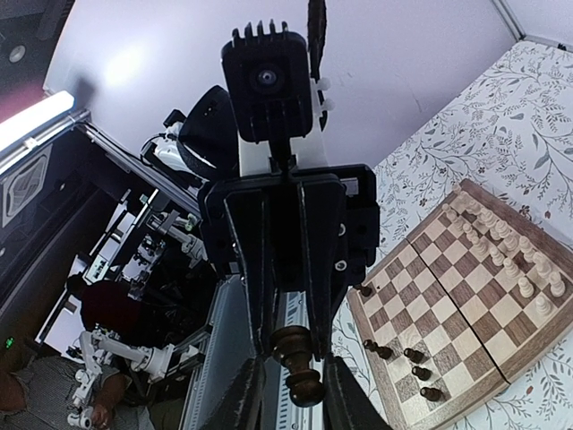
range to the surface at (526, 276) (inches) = 10.5
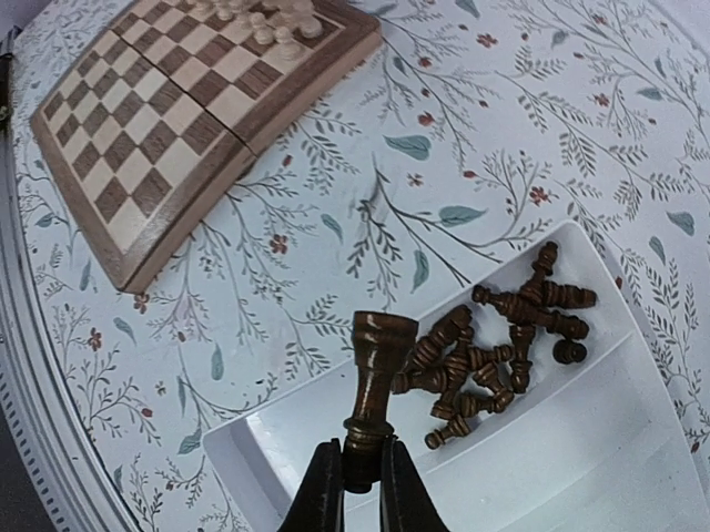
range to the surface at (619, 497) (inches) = 7.5
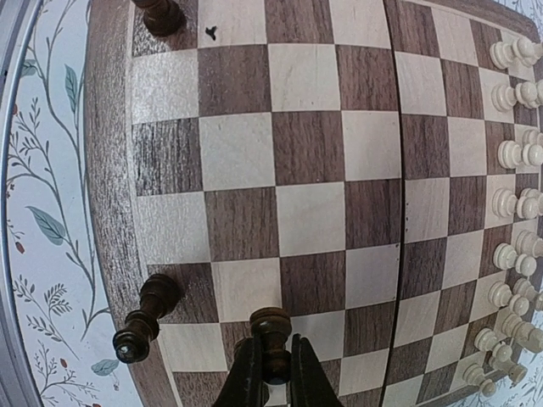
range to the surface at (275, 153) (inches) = 4.6
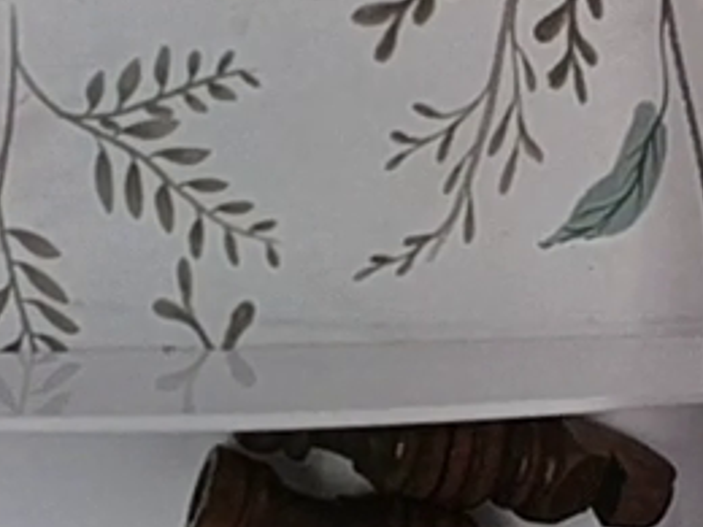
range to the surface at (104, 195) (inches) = 4.9
